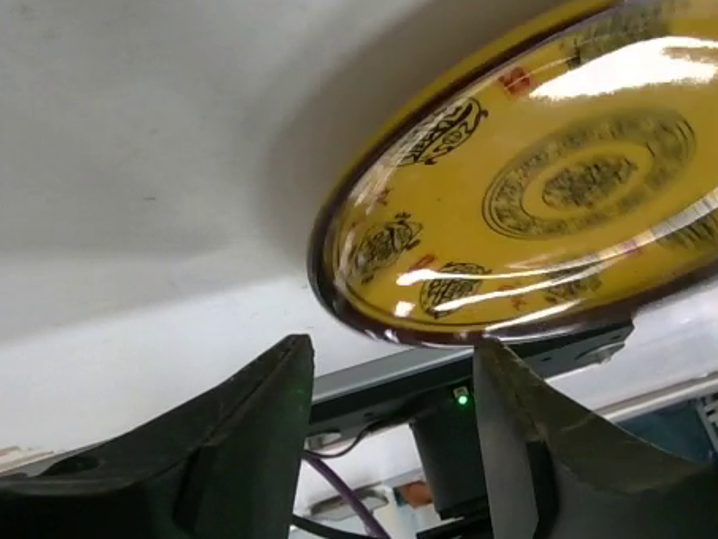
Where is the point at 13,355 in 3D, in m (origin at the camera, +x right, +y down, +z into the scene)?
(-0.091, 0.023, 0.173)

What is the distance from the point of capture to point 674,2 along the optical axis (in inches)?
3.78

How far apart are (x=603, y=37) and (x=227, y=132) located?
6.6 centimetres

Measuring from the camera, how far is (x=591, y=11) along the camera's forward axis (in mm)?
94

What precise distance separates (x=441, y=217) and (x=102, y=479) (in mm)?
93

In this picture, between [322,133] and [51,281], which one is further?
[51,281]

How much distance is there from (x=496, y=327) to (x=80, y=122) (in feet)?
0.45

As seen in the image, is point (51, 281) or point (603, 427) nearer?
point (603, 427)

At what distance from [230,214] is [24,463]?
195 mm

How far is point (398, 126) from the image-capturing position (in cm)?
11.1

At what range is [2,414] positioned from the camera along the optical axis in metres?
0.21

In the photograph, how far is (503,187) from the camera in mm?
138

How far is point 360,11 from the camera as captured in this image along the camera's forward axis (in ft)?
0.31

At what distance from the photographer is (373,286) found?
6.31 inches

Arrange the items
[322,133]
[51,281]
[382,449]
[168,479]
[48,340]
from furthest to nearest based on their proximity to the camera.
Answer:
[382,449], [48,340], [51,281], [322,133], [168,479]

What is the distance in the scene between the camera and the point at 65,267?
140 millimetres

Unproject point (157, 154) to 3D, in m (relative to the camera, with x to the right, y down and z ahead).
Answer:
(-0.035, -0.020, 0.114)

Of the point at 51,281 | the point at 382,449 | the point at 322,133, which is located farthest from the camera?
the point at 382,449

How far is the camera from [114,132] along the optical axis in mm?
106

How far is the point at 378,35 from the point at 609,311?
0.454ft

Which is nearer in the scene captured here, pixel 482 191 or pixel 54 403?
pixel 482 191

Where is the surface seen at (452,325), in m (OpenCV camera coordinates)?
(0.029, 0.017, 0.192)

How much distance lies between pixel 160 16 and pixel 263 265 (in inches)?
3.17
